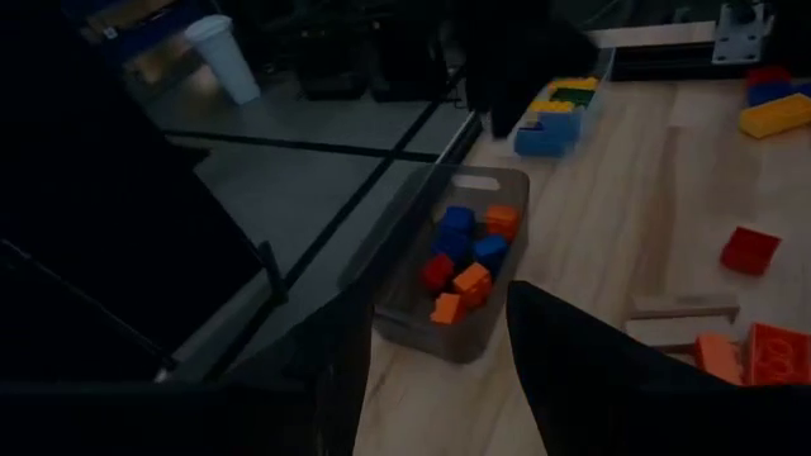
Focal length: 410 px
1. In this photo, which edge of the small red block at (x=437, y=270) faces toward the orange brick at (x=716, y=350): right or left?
right
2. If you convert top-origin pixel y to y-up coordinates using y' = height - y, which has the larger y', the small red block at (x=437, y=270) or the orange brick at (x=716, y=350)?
the small red block
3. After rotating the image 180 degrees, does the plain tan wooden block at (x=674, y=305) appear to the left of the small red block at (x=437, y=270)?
yes
